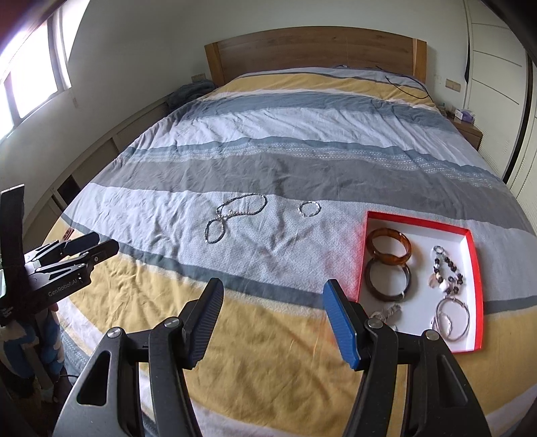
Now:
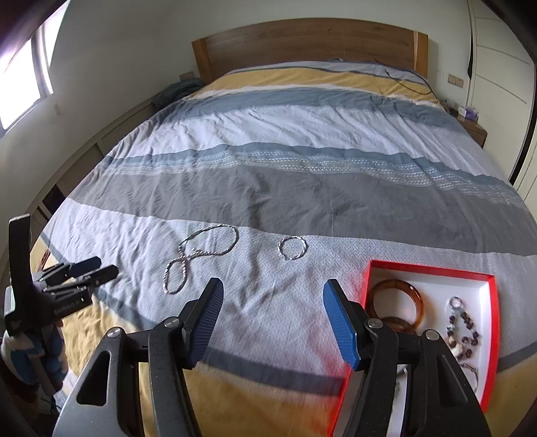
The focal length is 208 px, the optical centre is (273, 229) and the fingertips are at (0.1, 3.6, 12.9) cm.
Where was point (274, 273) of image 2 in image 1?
[296, 225]
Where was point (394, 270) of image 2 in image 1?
[386, 220]
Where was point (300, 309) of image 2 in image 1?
[317, 248]
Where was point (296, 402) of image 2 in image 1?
[319, 318]
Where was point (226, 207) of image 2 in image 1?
[255, 182]
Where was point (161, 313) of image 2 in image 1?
[203, 258]
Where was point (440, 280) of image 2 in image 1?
[424, 231]
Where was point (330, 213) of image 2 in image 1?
[337, 186]
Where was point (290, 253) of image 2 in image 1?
[308, 212]
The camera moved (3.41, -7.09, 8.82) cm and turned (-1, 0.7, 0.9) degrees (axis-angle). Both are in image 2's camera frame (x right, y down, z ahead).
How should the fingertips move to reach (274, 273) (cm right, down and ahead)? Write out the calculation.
In image 1: (296, 225)
Lens distortion: small
Without the rotation = (296, 225) rotated by (1, -0.7, -0.9) degrees = (293, 221)
Shift in y = 221 - 273 = -52 px
Pixels from centre = 221 - 229 = -8 px
Depth = (focal length · move down - pixels from centre · move ahead) / shift = (208 · (-7.09) - (-8) · 8.82) / (-52) = (-1474.72 - (-70.56)) / (-52) = -1404.16 / (-52) = 27.0 cm
Right of the camera = (x - centre x) · depth / focal length = (274 - 273) · 27.0 / 208 = 0.1 cm
Down from the camera = (y - centre y) · depth / focal length = (273 - 229) · 27.0 / 208 = 5.7 cm
From the fingertips = (right, down, depth) - fingertips = (0.1, 5.7, 27.0) - (0.1, 3.6, 12.9) = (0.0, 2.1, 14.1) cm
Would closing now pinch that exact spot? no
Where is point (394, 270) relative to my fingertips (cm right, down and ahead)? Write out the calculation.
In image 1: (386, 220)
Lens distortion: too large to triangulate
Depth ≈ 21.4 cm
Right of the camera ≈ 14.5 cm
Down from the camera ≈ 4.9 cm
From the fingertips = (right, down, depth) - fingertips = (14.5, 4.9, 21.4) - (0.1, 3.6, 12.9) = (14.4, 1.3, 8.5) cm
Would closing now pinch that exact spot? no
